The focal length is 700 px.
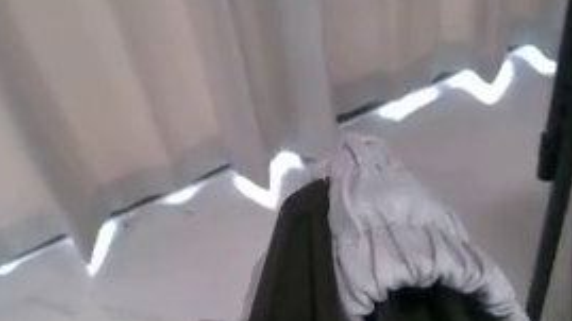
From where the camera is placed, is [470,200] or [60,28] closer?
[60,28]

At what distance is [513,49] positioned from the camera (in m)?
1.758

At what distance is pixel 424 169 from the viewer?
154.2cm

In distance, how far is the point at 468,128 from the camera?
162.6 cm

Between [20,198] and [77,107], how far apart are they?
0.230 meters

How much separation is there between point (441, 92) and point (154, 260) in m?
0.804

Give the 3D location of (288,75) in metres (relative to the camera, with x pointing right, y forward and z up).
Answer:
(0.007, 1.452, 0.173)

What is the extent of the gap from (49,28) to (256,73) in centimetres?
40.2

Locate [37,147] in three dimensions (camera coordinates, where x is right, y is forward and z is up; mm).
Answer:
(-455, 1278, 22)

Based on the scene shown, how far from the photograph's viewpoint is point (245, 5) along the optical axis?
1330 mm

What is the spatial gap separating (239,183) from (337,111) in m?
0.290

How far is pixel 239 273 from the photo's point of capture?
1.394m

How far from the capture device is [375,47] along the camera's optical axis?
1581mm

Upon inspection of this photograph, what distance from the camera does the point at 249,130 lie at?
1.472 m

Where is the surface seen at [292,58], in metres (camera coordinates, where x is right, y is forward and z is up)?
(0.015, 1.422, 0.203)

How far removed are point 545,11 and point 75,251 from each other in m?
1.222

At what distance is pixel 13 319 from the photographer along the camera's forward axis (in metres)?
1.378

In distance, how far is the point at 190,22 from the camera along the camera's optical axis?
1337mm

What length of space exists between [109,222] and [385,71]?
28.18 inches
